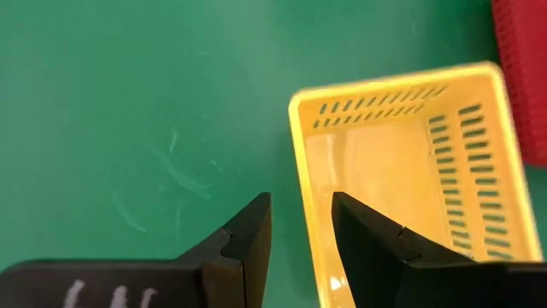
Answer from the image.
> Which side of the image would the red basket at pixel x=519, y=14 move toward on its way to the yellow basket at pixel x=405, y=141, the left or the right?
left
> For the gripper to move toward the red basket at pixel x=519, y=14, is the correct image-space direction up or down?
up
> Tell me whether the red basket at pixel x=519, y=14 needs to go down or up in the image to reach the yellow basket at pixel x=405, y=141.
down
